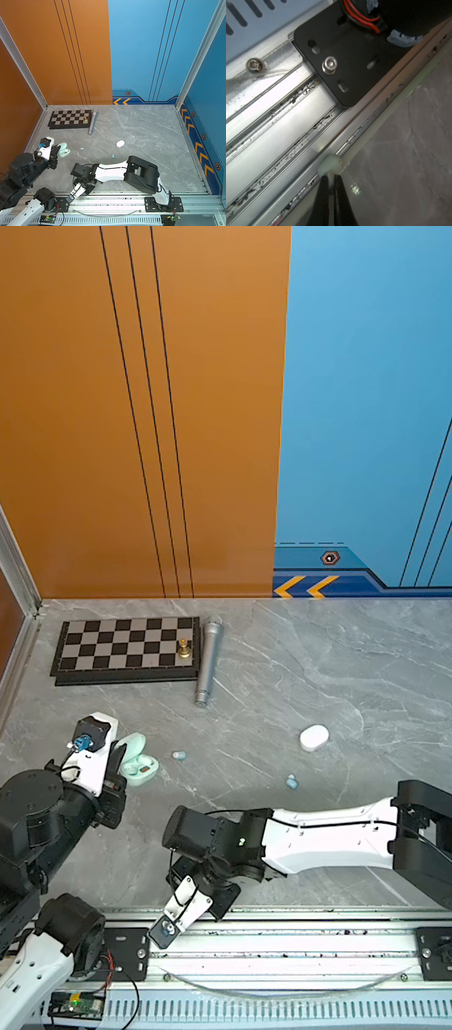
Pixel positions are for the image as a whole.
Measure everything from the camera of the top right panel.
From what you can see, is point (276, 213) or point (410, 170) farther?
point (410, 170)

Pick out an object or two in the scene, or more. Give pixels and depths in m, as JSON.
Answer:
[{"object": "black bracket", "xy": [340, 58], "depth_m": 0.100}, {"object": "pale green earbud", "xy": [330, 163], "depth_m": 0.100}, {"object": "aluminium rail", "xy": [272, 127], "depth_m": 0.091}]

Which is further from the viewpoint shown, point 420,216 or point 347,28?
point 420,216

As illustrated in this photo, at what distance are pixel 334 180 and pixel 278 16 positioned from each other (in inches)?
4.74

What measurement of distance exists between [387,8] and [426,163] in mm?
140

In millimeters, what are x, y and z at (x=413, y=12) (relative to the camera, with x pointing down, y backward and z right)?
(-64, -87, 50)

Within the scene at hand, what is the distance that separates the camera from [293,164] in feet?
0.314

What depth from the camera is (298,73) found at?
0.098m

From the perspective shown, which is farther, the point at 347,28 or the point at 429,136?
the point at 429,136

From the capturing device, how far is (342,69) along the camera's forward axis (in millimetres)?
100

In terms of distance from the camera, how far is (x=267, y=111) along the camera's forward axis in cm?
9.0

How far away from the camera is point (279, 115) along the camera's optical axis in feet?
0.306

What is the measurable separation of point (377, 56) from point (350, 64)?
0.028 meters

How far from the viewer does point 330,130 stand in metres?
0.106

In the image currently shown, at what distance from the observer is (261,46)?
8.8 cm

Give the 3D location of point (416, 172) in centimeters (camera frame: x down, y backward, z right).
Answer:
(5.5, -13.2, 7.6)

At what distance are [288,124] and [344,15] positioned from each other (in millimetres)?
94

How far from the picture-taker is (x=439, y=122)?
14.5 centimetres
